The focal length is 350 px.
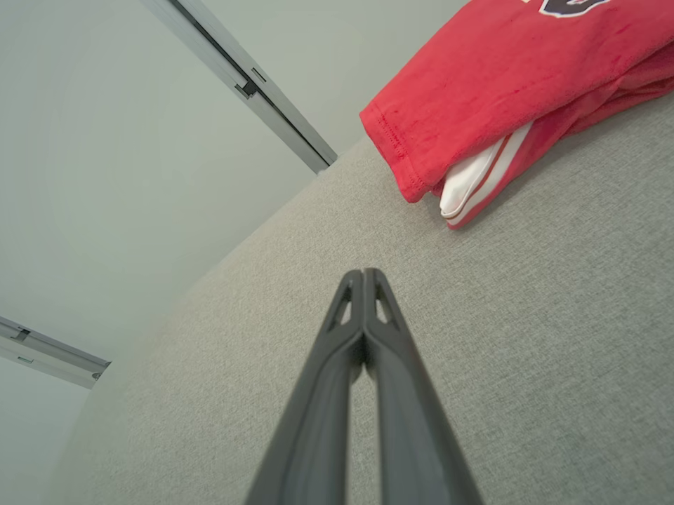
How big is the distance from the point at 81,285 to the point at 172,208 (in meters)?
0.379

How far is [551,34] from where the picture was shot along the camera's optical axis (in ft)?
0.682

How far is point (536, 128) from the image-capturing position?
218 mm

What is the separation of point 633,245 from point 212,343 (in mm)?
394

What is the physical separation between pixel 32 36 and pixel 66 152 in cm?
23.1

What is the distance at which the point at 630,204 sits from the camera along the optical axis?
184mm

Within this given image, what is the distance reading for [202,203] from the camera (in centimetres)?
89.1

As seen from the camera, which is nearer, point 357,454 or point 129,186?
point 357,454

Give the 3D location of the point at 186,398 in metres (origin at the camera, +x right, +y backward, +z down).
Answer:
(-0.160, -0.374, 0.156)

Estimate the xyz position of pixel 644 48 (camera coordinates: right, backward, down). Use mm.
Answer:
(174, -181, -116)

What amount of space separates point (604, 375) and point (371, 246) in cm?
19.2

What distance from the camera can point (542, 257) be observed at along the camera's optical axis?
202 millimetres

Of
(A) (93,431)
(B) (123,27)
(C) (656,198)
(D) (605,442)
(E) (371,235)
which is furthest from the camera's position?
(B) (123,27)

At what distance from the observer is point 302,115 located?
0.792 m

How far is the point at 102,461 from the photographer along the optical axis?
1.411ft

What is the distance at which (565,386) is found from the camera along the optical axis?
16.5 cm

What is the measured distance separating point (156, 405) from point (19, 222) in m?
0.766

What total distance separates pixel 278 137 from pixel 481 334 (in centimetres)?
72.6

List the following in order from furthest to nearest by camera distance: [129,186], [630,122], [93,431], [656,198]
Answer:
[129,186], [93,431], [630,122], [656,198]

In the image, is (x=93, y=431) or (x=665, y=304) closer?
(x=665, y=304)

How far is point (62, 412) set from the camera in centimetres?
95.5

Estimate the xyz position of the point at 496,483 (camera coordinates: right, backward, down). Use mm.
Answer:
(79, -167, 115)
